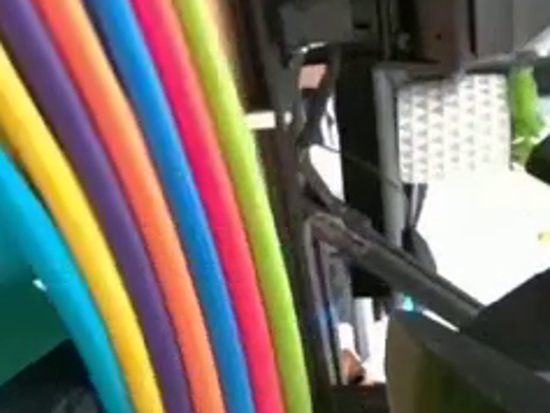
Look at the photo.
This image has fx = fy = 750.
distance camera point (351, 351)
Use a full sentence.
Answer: Point (351, 351) appears at a camera distance of 72.0 centimeters.
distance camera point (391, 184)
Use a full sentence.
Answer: Point (391, 184) appears at a camera distance of 91.8 centimeters.
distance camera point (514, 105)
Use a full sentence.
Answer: Point (514, 105) appears at a camera distance of 90.9 centimeters.
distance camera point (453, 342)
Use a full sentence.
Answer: Point (453, 342) appears at a camera distance of 9.5 centimeters.
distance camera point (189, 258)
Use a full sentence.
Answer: Point (189, 258) appears at a camera distance of 7.7 centimeters.
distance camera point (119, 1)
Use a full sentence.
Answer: Point (119, 1) appears at a camera distance of 6.7 centimeters.
